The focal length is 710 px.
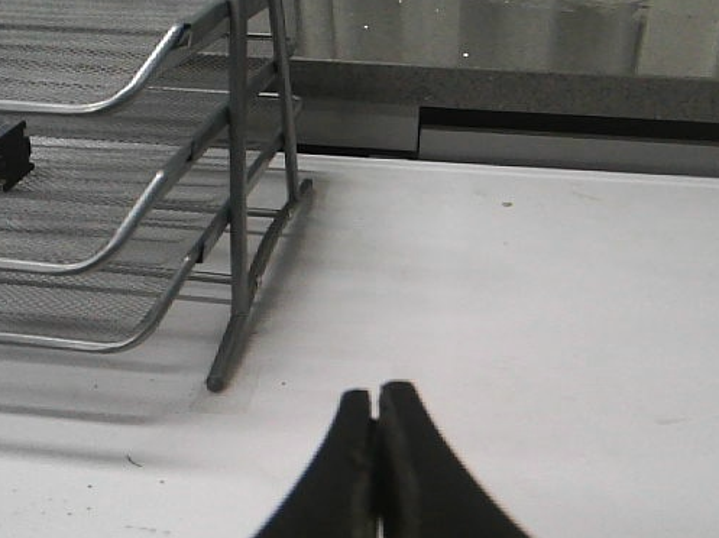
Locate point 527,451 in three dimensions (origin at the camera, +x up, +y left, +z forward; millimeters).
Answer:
(-91, -84, 360)

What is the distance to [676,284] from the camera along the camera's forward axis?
0.500m

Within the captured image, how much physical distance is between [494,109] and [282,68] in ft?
0.760

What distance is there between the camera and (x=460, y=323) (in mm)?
454

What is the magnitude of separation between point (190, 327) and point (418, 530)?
388 mm

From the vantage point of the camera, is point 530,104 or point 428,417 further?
point 530,104

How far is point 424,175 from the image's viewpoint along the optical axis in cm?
65.3

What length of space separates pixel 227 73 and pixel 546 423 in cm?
26.4

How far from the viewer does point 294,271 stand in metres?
0.507

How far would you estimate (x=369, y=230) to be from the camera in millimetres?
561

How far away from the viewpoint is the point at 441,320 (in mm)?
457

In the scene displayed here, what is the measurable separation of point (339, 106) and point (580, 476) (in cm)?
43.7

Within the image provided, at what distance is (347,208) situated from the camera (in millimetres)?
592

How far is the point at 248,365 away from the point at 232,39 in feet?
0.595

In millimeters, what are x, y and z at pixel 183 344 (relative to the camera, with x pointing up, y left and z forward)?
(-45, 105, 429)

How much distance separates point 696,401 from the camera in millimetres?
394

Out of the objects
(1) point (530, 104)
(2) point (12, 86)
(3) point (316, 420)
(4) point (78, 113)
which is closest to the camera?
(4) point (78, 113)

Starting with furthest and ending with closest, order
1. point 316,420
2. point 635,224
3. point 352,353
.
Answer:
point 635,224 → point 352,353 → point 316,420

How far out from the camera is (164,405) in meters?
0.384

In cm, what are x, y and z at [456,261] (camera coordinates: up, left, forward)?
(0.6, -7.1, 52.3)

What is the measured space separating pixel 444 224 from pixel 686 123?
25.5cm

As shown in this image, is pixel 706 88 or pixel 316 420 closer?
pixel 316 420

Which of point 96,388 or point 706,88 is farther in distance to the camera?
point 706,88
